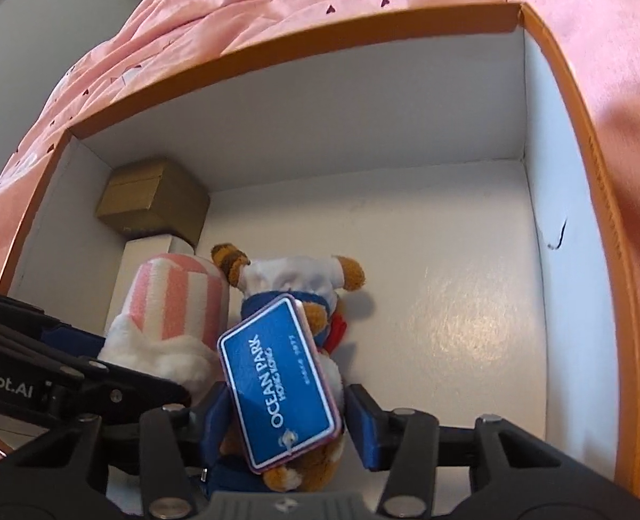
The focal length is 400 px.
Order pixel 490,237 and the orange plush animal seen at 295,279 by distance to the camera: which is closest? The orange plush animal seen at 295,279 is the nearer one.
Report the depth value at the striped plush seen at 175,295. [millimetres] About 184 millimetres from the camera.
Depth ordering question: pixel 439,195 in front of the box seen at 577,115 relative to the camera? no
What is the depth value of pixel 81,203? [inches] Approximately 9.9 inches.
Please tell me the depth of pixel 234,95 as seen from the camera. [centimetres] About 21.3 centimetres from the camera.
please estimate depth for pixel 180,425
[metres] Around 0.092 metres.
